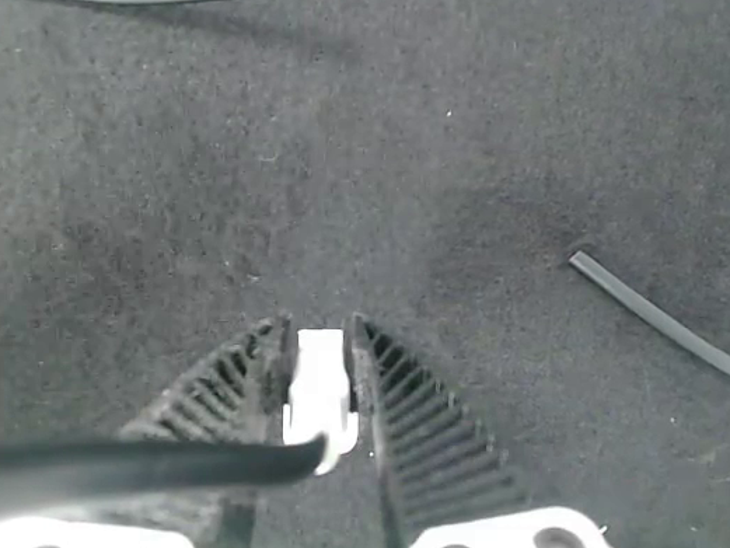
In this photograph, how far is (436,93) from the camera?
0.174 metres

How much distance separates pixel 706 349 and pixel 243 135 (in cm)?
14.4

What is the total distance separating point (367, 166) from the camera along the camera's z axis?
0.178 metres

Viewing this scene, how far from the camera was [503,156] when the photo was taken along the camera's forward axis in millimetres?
176

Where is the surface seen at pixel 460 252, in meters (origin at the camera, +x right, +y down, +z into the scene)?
(0.027, -0.006, 0.181)

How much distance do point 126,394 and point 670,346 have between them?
159mm

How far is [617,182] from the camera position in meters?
0.176

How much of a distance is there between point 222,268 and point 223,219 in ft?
0.047

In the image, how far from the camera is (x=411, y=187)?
0.178 meters

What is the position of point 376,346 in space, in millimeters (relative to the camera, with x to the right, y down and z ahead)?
(2, 14, 122)

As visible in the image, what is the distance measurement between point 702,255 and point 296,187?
0.115 meters

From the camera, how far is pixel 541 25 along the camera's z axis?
0.171 meters

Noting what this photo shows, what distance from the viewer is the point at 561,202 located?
0.178 metres

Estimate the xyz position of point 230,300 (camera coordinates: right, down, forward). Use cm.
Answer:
(-3.9, 0.8, 18.5)

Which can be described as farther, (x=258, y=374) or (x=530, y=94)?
(x=530, y=94)

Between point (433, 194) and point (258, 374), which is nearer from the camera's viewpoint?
point (258, 374)

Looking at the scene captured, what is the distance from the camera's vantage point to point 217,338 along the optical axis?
0.614ft

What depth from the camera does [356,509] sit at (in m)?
0.194

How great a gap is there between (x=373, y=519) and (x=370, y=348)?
95 mm

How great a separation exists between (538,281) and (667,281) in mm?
35

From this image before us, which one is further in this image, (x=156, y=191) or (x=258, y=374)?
(x=156, y=191)
